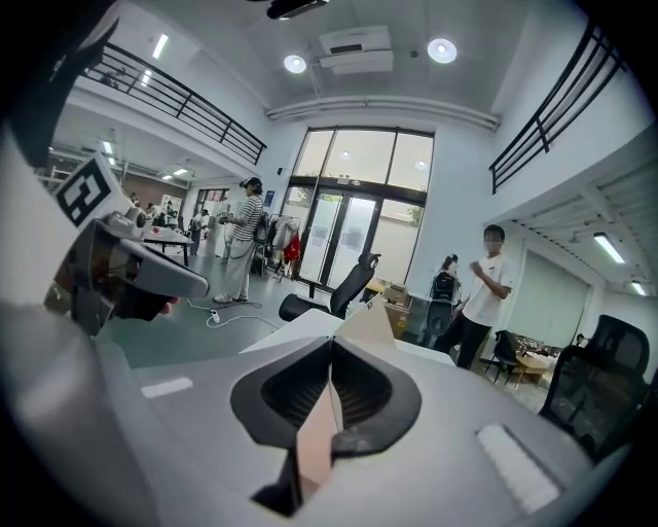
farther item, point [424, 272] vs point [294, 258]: point [294, 258]
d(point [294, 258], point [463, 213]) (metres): 3.41
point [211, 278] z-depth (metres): 2.26
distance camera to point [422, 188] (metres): 2.72
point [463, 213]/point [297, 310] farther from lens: point [463, 213]
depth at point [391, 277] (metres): 2.96
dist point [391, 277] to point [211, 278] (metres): 3.33
